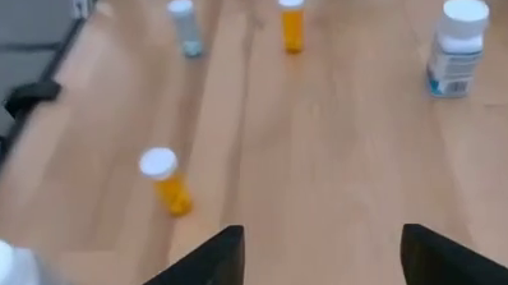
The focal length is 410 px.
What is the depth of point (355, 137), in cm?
38.5
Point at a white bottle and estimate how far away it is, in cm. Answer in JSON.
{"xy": [455, 58], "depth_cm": 37.1}
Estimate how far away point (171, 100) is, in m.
0.44
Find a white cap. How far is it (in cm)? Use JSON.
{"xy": [157, 161], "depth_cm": 30.3}
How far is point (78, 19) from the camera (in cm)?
55.4
